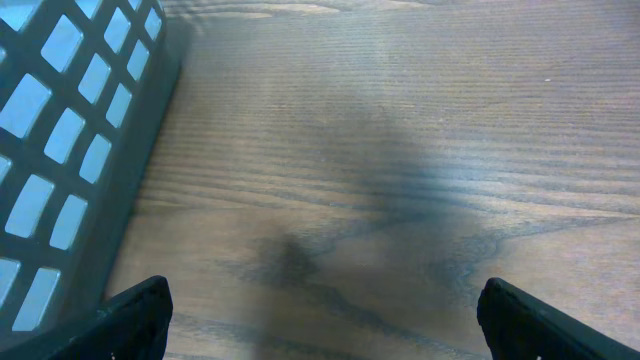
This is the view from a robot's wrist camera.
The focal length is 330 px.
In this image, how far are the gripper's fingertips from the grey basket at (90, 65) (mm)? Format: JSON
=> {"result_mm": 164}
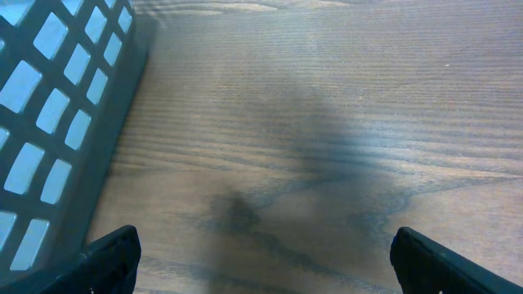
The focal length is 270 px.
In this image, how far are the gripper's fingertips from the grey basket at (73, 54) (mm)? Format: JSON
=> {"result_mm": 163}
